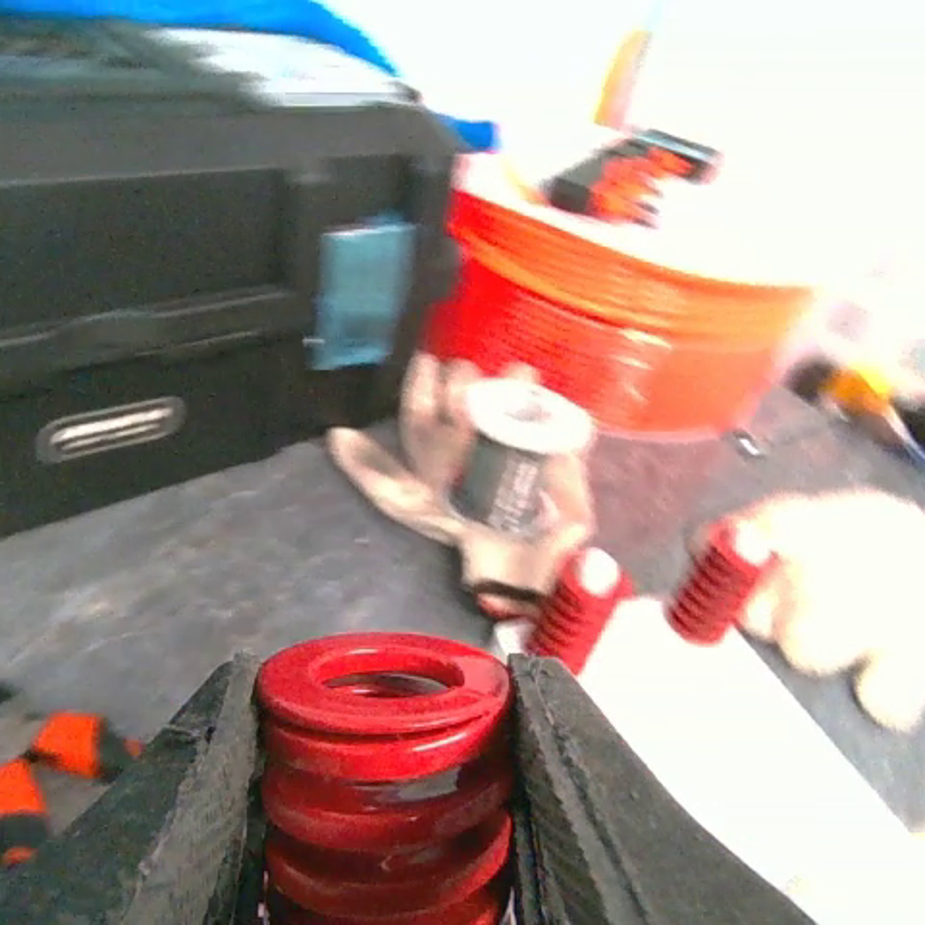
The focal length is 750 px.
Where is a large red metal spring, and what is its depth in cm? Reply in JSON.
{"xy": [388, 781], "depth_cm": 8.0}
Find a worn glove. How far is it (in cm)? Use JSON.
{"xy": [507, 569], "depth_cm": 36.7}
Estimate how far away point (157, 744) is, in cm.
7.1
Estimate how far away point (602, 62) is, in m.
0.70
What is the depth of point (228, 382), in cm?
36.0
